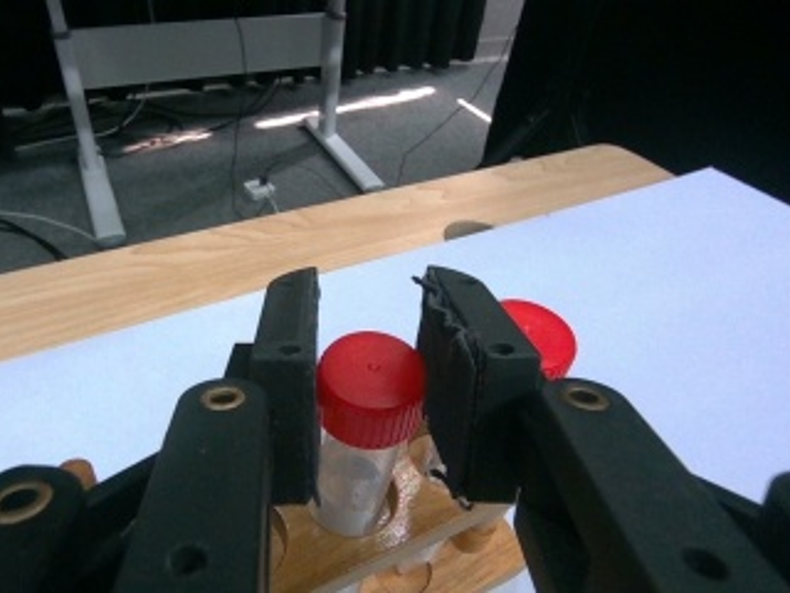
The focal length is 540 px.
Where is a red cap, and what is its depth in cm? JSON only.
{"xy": [369, 369], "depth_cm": 8.7}
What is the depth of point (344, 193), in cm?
156.0
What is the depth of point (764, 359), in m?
0.296
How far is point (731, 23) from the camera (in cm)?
95.9
